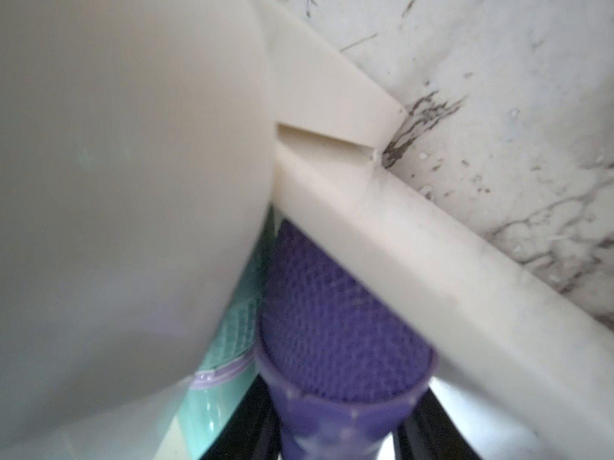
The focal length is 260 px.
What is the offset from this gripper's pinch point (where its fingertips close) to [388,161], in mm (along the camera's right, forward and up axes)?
(24, 8, 76)

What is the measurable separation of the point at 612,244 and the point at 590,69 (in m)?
0.05

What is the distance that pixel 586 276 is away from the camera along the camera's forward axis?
0.07 m

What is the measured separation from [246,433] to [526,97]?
0.12 metres

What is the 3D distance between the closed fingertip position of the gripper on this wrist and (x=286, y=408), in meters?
0.03

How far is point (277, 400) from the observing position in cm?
6.9

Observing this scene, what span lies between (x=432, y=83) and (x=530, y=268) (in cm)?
7.0

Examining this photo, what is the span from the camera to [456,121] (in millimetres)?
87

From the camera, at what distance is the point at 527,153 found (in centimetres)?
7.7

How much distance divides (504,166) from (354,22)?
0.256ft

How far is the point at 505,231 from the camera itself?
84mm

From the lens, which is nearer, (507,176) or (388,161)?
(507,176)

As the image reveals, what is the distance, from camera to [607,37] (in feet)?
0.21

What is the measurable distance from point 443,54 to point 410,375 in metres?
0.10

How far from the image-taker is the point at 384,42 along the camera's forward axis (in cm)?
9.7

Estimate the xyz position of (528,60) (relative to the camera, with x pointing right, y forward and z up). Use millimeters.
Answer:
(69, 73, 49)

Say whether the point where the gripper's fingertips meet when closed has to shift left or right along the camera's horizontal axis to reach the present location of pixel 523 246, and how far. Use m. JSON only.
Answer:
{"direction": "right", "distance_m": 0.065}

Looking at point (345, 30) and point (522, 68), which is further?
point (345, 30)

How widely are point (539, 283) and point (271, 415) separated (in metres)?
0.09

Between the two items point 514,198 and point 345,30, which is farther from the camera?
point 345,30

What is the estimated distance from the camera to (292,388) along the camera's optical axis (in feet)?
0.21

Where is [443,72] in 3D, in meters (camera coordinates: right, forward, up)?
(0.049, 0.087, 0.052)

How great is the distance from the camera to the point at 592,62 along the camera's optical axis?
0.07 metres

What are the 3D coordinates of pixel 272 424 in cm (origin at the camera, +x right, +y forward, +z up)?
(-1.0, 7.8, -5.4)
